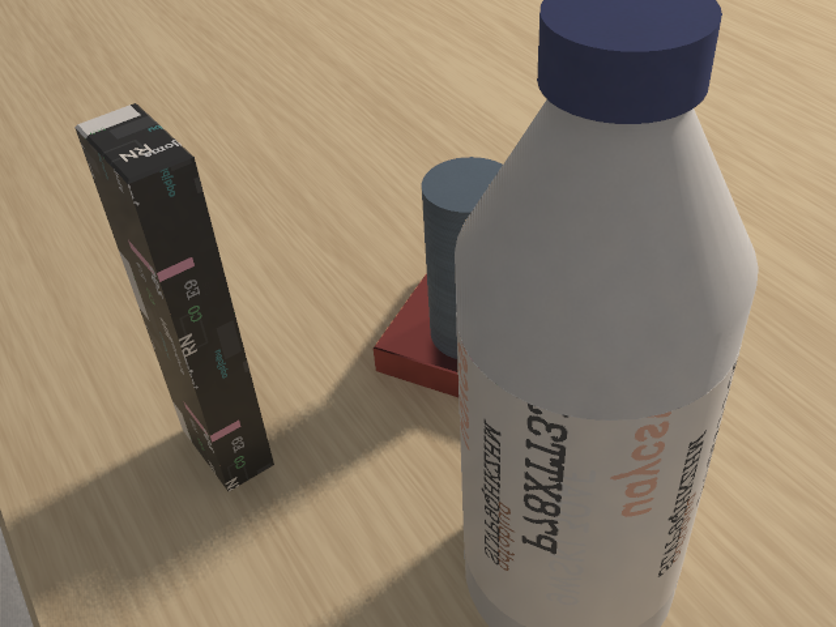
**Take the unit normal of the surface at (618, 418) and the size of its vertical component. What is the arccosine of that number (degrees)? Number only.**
88

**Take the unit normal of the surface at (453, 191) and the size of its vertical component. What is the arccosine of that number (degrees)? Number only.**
0

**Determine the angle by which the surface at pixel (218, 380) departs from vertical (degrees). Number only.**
0

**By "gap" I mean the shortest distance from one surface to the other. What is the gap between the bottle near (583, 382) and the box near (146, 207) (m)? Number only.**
0.070

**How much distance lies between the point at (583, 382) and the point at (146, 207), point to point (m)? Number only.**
0.115

